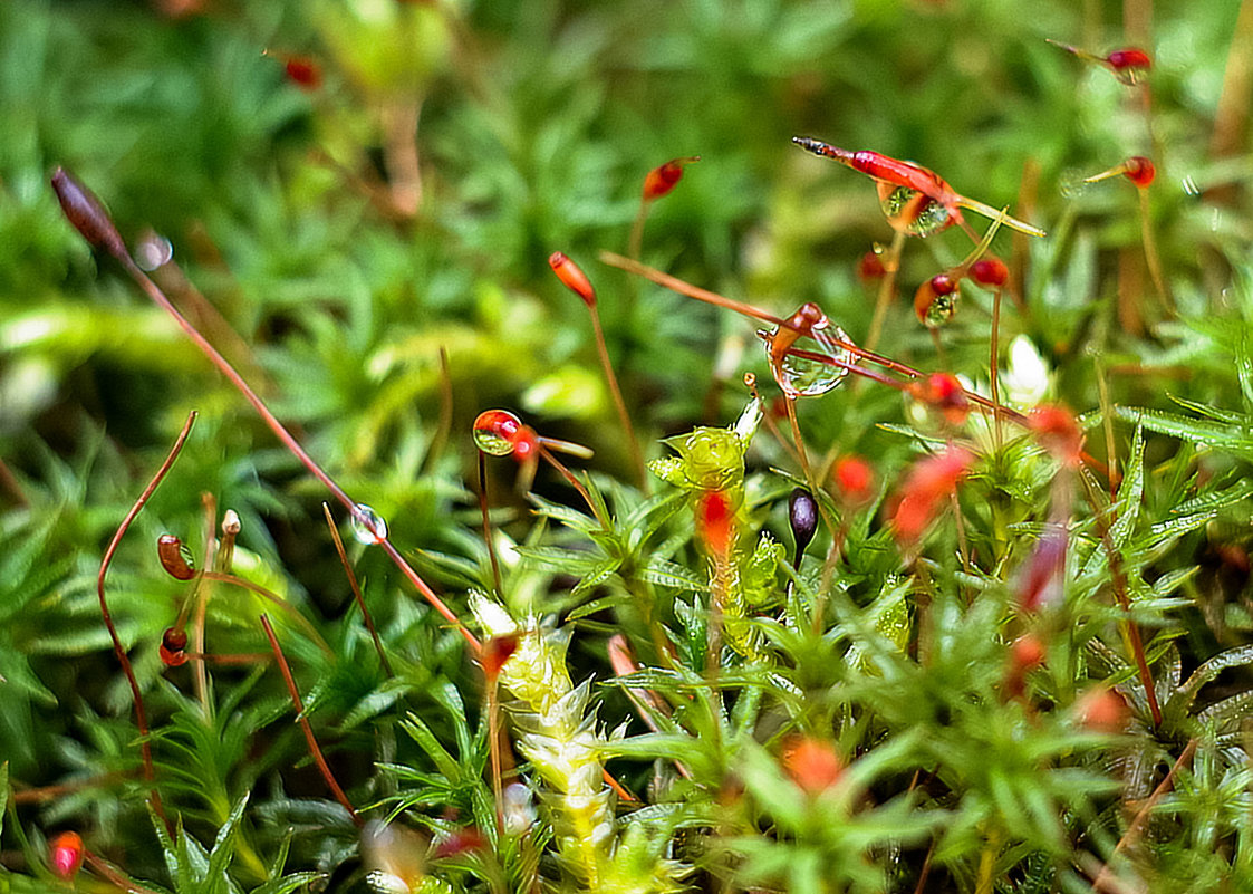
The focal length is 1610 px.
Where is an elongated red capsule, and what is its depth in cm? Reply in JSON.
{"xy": [88, 214], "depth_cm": 4.2}
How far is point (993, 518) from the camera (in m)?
0.040
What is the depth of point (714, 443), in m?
0.038
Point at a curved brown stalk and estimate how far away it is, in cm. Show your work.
Location: (117, 247)
Endpoints: (52, 175), (478, 650)
Apparent size = sqrt((478 - 52)**2 + (650 - 175)**2) = 638 px
Physical size ~ 1.7 cm
Distance from the camera = focal length * physical size / apparent size = 1610 * 1.7 / 638 = 4.3 cm
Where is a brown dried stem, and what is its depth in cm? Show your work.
Location: (114, 630)
Endpoints: (163, 822), (193, 412)
Apparent size = sqrt((193 - 163)**2 + (822 - 412)**2) = 411 px
Physical size ~ 1.0 cm
Distance from the camera = focal length * physical size / apparent size = 1610 * 1.0 / 411 = 3.9 cm
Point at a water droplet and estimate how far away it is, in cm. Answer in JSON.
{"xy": [810, 368], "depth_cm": 4.1}
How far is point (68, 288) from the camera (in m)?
0.054
